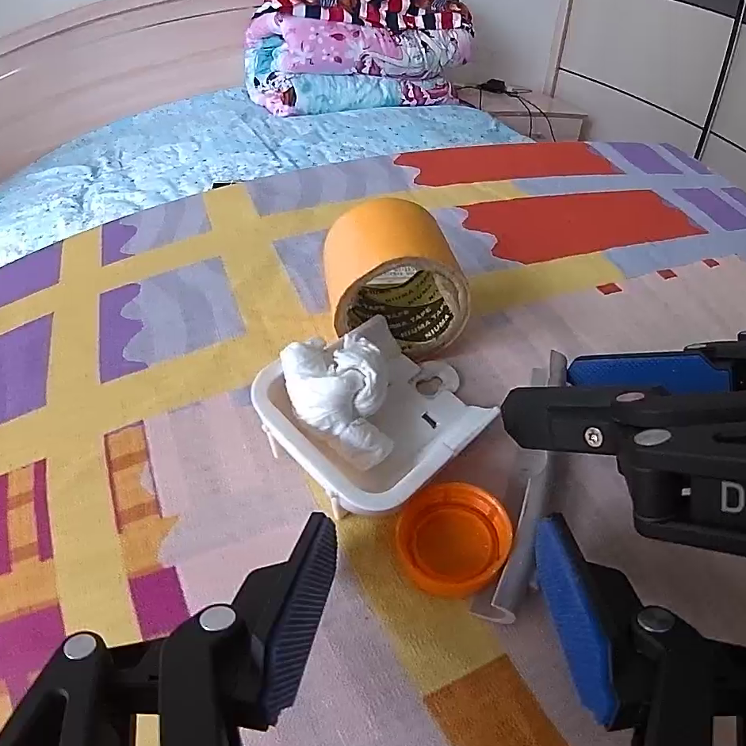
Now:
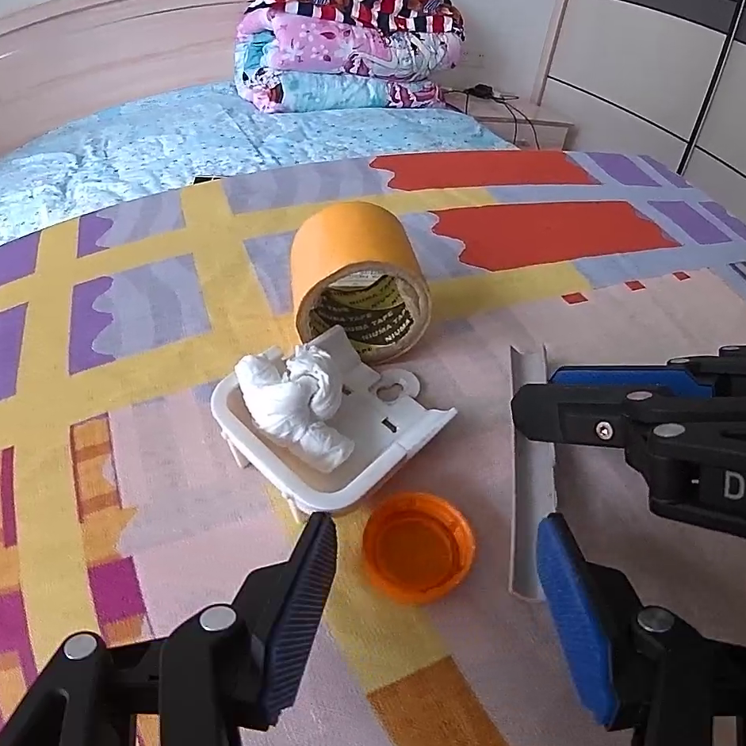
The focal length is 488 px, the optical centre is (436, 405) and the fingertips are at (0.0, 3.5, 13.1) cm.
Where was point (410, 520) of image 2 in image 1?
[449, 514]
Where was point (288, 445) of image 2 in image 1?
[328, 439]
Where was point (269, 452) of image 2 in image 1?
[314, 448]
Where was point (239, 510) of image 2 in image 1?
[283, 513]
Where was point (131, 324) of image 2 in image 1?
[162, 330]
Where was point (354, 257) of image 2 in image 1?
[390, 253]
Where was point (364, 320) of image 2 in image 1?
[402, 317]
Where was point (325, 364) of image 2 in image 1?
[373, 359]
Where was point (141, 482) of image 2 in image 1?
[181, 489]
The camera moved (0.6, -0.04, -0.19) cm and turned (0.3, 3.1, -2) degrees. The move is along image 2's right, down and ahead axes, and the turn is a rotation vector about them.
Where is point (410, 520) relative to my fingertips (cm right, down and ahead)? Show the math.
In image 1: (449, 514)
Lens distortion: too large to triangulate
Depth by eye: about 13.3 cm
Right of the camera = (x - centre x) * depth / focal length = (410 - 436) * 13.3 / 488 = -0.7 cm
Down from the camera = (y - centre y) * depth / focal length = (520 - 405) * 13.3 / 488 = 3.1 cm
Offset = (right, down, depth) - fingertips = (-0.7, 3.1, 13.3) - (0.0, 3.5, 13.1) = (-0.7, -0.4, 0.2) cm
Between the fingers? yes
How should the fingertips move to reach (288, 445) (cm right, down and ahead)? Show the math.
In image 1: (328, 439)
Lens distortion: too large to triangulate
Depth by eye: about 12.9 cm
Right of the camera = (x - centre x) * depth / focal length = (288 - 436) * 12.9 / 488 = -3.9 cm
Down from the camera = (y - centre y) * depth / focal length = (445 - 405) * 12.9 / 488 = 1.1 cm
Offset = (right, down, depth) - fingertips = (-3.9, 1.1, 12.9) - (0.0, 3.5, 13.1) = (-3.9, -2.4, -0.2) cm
Between the fingers? no
